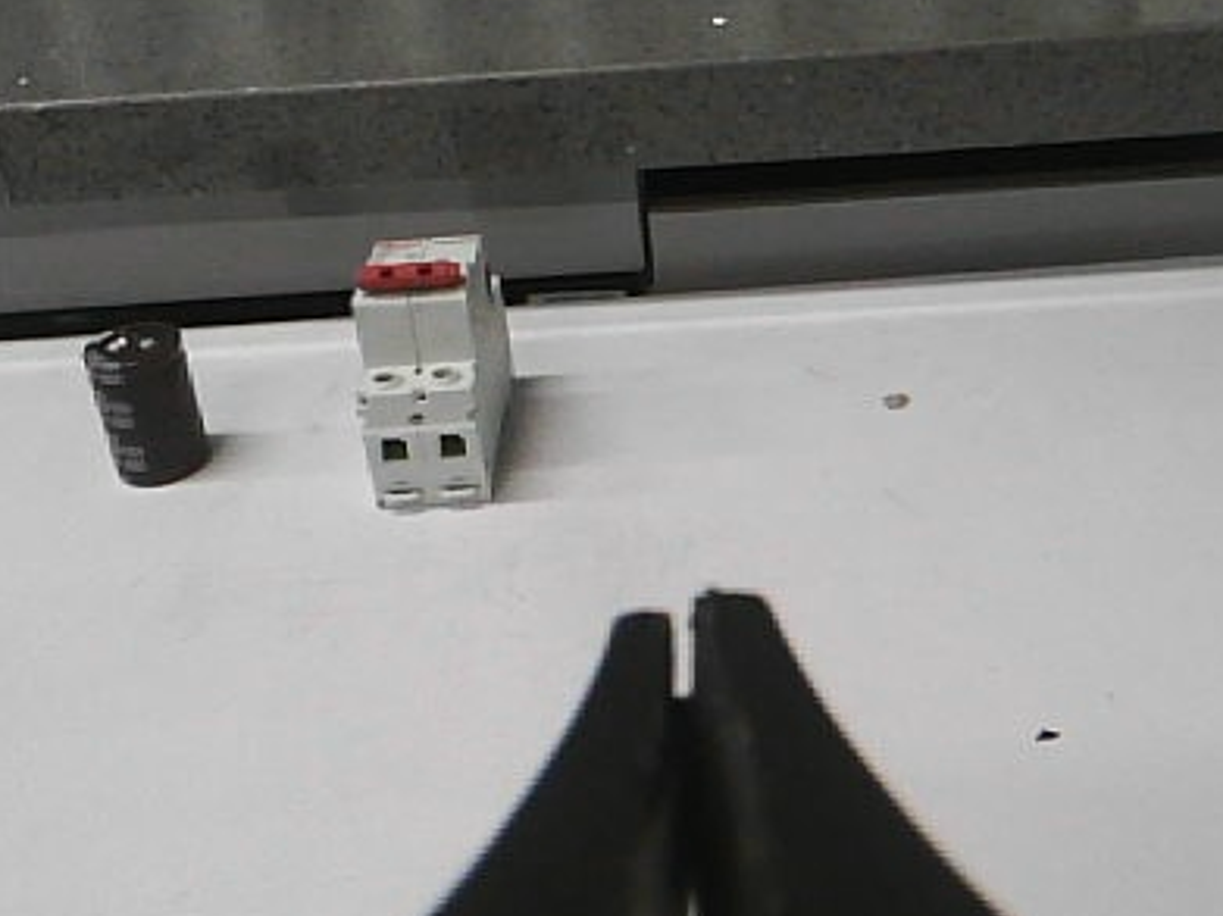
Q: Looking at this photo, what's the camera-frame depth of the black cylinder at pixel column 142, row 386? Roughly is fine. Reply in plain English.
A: In camera coordinates, the black cylinder at pixel column 142, row 386 has a depth of 49 centimetres.
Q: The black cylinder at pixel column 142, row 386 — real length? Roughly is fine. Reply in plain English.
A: Taking its longest dimension, the black cylinder at pixel column 142, row 386 measures about 5 centimetres.
